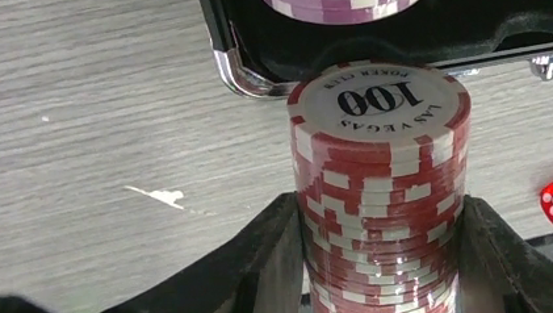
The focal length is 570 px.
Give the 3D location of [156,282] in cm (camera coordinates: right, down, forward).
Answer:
(-5.1, 5.6, 27.2)

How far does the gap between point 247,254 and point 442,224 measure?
0.146 ft

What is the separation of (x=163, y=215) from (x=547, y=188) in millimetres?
171

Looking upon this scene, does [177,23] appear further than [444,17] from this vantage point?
Yes

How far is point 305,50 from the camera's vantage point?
0.450 feet

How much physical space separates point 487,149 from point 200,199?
11.8cm

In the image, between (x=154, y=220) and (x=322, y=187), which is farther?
(x=154, y=220)

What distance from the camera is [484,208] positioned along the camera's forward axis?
0.116 m

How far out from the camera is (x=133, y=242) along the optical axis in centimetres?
24.6

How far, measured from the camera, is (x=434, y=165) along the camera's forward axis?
10.7cm

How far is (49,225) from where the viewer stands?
9.11 inches

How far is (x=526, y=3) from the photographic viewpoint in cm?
13.6

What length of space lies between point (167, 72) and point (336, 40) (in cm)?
6.5

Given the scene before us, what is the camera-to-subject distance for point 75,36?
0.168 m

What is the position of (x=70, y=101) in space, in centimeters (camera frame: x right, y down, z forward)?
(-6.1, -1.7, 18.6)

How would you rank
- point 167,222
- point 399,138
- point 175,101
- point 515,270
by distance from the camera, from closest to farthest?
point 515,270
point 399,138
point 175,101
point 167,222

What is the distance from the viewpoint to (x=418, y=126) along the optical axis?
10.7 centimetres

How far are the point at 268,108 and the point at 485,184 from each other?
112mm

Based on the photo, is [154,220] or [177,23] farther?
[154,220]

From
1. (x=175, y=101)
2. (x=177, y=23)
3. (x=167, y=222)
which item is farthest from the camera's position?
(x=167, y=222)

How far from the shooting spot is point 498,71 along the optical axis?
19.3 cm

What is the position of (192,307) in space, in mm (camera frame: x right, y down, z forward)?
(-10, 18, 74)
